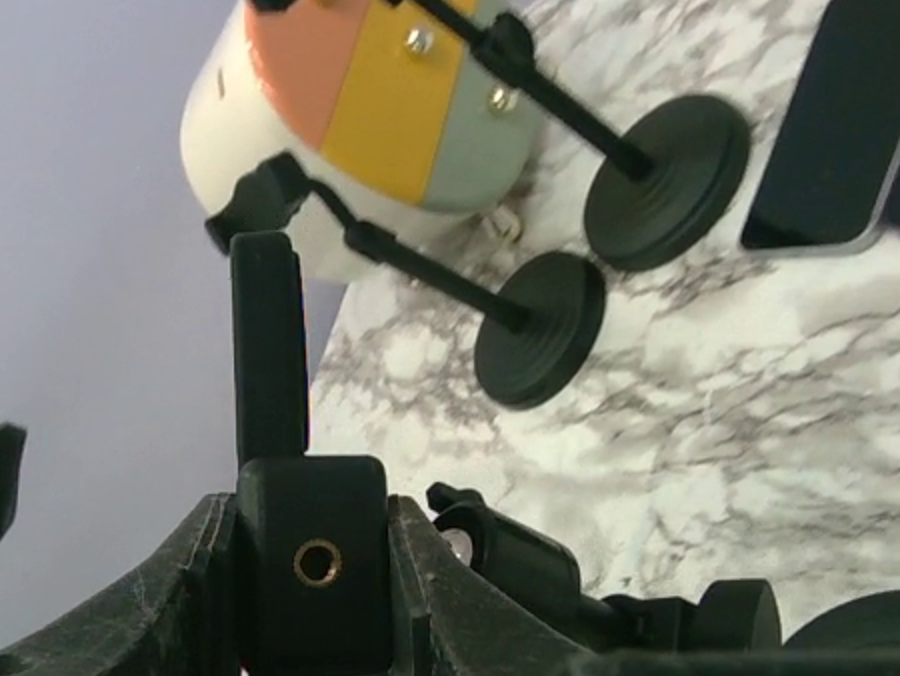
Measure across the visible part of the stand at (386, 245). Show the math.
Real size ≈ 22.5 cm
Edge pixels: (253, 172), (587, 356)
Size in the image = √((587 - 253)² + (356 - 172)²) = 381 px
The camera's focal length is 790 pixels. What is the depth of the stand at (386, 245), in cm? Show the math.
Depth = focal length × real size / size in the image = 790 × 22.5 / 381 = 46.7 cm
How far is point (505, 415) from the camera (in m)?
0.530
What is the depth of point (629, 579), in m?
0.386
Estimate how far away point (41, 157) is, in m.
0.803
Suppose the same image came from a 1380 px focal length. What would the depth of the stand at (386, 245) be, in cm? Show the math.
Depth = focal length × real size / size in the image = 1380 × 22.5 / 381 = 81.5 cm
